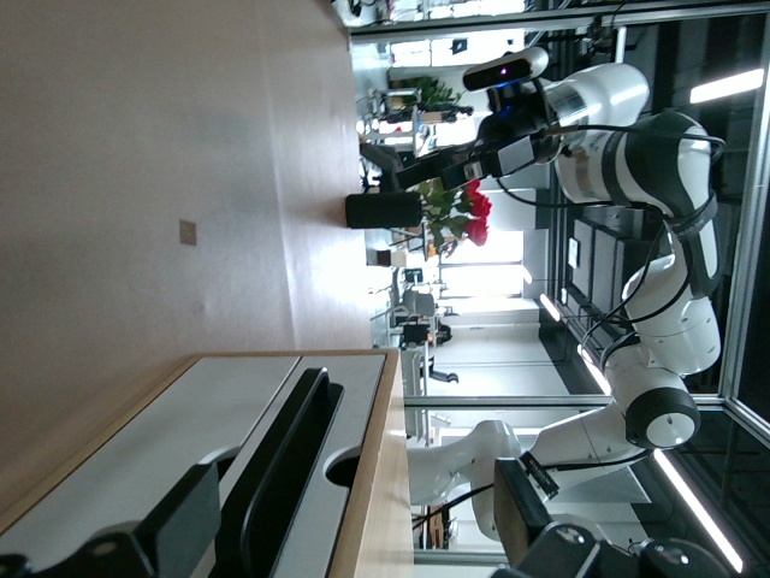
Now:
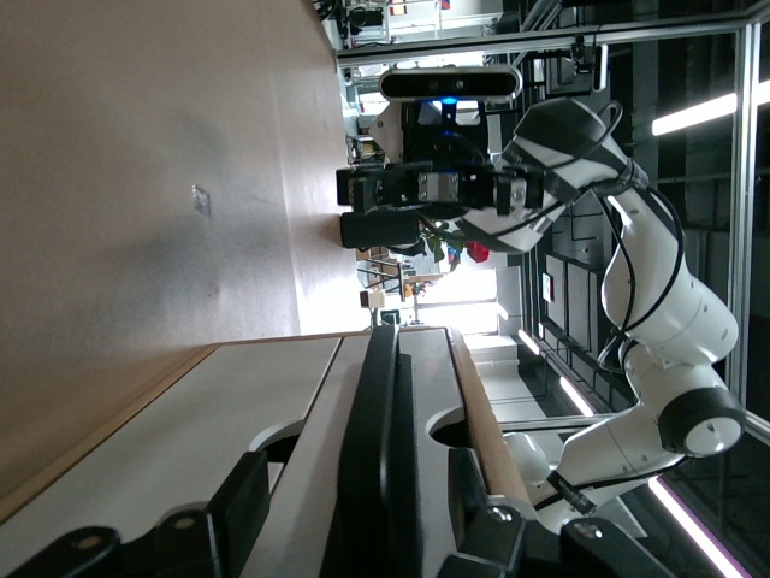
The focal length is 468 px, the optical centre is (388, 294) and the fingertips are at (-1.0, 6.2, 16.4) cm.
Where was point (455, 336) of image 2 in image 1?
[388, 367]
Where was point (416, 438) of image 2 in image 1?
[310, 479]
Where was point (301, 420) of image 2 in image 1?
[239, 447]
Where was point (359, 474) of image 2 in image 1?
[228, 536]
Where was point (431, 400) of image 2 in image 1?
[339, 437]
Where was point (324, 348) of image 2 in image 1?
[282, 367]
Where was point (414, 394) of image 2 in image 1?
[328, 430]
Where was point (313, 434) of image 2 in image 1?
[239, 464]
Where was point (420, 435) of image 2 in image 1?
[315, 474]
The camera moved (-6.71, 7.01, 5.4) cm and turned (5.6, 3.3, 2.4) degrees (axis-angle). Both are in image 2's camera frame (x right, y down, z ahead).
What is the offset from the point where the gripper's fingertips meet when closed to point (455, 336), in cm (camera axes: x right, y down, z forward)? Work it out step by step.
Same point in image 1: (388, 367)
Lens distortion: small
With the camera's turn undone = (388, 367) rotated by (-5.6, -3.3, -2.4) degrees = (365, 415)
Shift in x = 365 − 455 = -90 px
Pixels from centre = 365 − 388 = -23 px
Depth = (focal length × move right − pixels from centre × move ahead) / shift = (468 × (-6.71) − (-23) × 5.4) / (-90) = (-3140.28 − (-124.2)) / (-90) = -3016.08 / (-90) = 33.5 cm
Right of the camera = (x − centre x) × depth / focal length = (455 − 388) × 33.5 / 468 = 4.8 cm
Down from the camera = (y − centre y) × depth / focal length = (336 − 294) × 33.5 / 468 = 3.0 cm
From the fingertips = (right, down, depth) − fingertips = (4.8, 3.0, 33.5) − (-1.0, 6.2, 16.4) = (5.8, -3.2, 17.1) cm
Between the fingers? no
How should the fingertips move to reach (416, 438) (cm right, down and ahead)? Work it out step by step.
Same point in image 1: (310, 479)
Lens distortion: small
With the camera's turn undone = (310, 479) rotated by (-5.6, -3.3, -2.4) degrees = (287, 541)
Shift in x = 287 − 416 = -129 px
Pixels from centre = 287 − 388 = -101 px
Depth = (focal length × move right − pixels from centre × move ahead) / shift = (468 × (-6.71) − (-101) × 5.4) / (-129) = (-3140.28 − (-545.4)) / (-129) = -2594.88 / (-129) = 20.1 cm
Right of the camera = (x − centre x) × depth / focal length = (416 − 388) × 20.1 / 468 = 1.2 cm
Down from the camera = (y − centre y) × depth / focal length = (438 − 294) × 20.1 / 468 = 6.2 cm
From the fingertips = (right, down, depth) − fingertips = (1.2, 6.2, 20.1) − (-1.0, 6.2, 16.4) = (2.2, 0.0, 3.7) cm
Between the fingers? no
